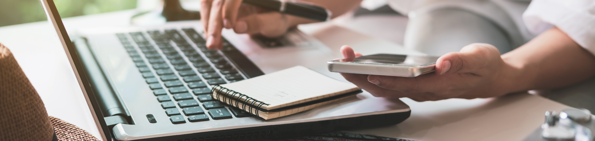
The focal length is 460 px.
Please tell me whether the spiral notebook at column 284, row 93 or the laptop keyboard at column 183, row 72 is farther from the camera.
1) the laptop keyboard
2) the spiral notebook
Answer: 1
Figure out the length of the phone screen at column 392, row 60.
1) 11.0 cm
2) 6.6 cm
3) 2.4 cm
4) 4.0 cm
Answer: 1
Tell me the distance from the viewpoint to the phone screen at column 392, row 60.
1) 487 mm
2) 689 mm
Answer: 1
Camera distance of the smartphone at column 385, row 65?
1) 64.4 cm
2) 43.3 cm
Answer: 2
